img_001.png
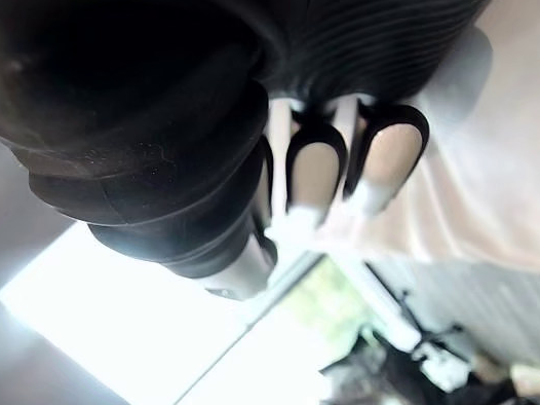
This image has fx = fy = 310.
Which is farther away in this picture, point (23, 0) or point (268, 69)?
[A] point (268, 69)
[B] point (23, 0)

[A] point (268, 69)

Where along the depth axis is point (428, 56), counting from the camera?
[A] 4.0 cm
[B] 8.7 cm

[B] 8.7 cm

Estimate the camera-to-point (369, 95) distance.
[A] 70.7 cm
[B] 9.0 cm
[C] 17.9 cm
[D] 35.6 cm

[B] 9.0 cm

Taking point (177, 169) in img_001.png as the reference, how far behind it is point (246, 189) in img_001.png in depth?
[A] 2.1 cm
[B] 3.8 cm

[A] 2.1 cm

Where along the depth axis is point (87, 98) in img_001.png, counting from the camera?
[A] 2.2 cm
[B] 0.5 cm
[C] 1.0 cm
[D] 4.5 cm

[D] 4.5 cm

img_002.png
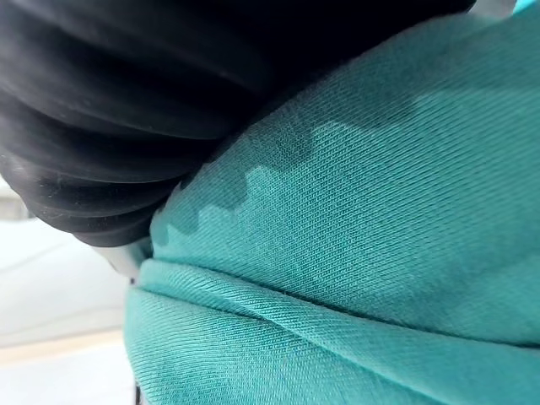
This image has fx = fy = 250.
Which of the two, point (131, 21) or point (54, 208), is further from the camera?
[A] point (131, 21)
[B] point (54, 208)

[B] point (54, 208)

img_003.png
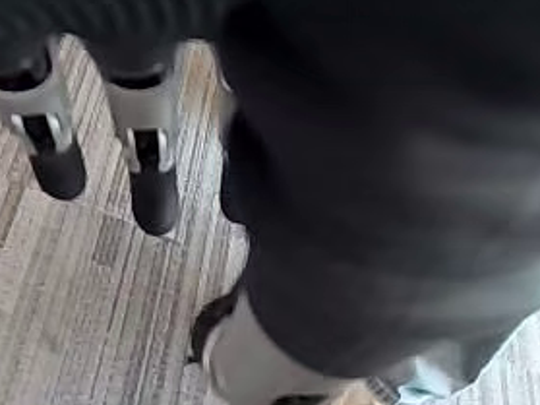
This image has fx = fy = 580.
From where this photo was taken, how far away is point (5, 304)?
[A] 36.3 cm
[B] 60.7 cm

[B] 60.7 cm

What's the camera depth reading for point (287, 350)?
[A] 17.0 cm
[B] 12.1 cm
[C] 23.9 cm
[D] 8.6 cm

[D] 8.6 cm

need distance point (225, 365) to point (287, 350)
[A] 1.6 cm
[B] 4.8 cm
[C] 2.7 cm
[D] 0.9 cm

[C] 2.7 cm

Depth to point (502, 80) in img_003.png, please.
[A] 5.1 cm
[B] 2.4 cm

[A] 5.1 cm

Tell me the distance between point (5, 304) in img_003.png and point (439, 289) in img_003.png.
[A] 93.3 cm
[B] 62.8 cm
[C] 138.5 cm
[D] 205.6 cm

[B] 62.8 cm

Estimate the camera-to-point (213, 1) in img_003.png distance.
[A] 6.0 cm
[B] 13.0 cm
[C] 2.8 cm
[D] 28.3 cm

[A] 6.0 cm

